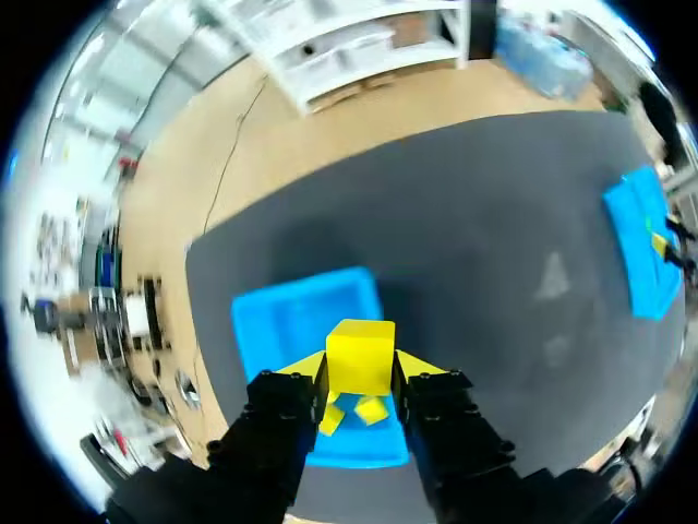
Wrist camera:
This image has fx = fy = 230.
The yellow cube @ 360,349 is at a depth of 0.11 m.
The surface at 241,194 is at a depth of 1.24 m.
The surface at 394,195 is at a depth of 0.28 m.
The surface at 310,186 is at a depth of 0.31 m.
